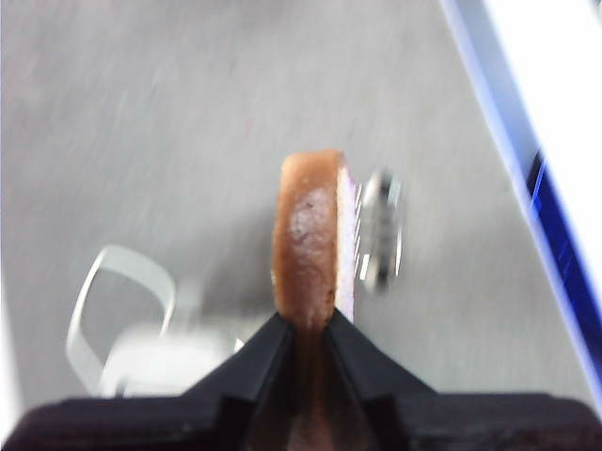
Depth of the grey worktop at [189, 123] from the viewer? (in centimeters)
Close to 54.7 cm.
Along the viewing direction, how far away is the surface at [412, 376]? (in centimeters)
Approximately 8.3 cm.
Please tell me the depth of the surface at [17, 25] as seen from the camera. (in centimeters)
Roughly 72.5 cm.
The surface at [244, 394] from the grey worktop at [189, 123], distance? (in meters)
I'd say 0.516 m.
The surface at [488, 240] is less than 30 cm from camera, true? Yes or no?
no
